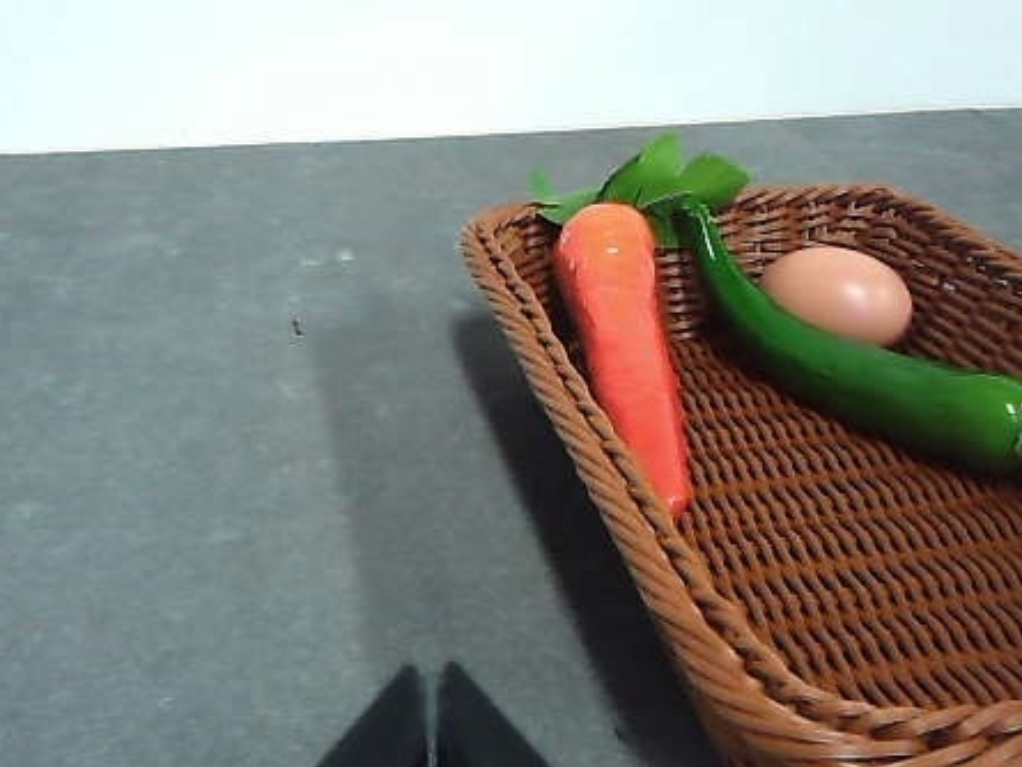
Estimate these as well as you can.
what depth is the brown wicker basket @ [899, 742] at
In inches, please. 7.6 in.
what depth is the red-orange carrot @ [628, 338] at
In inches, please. 14.1 in.
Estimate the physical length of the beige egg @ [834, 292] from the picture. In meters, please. 0.057 m.
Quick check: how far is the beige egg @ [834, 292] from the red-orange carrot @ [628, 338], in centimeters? 10.3 cm.
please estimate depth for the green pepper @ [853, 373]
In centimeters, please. 36.9 cm.
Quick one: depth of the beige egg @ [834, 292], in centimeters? 40.5 cm.
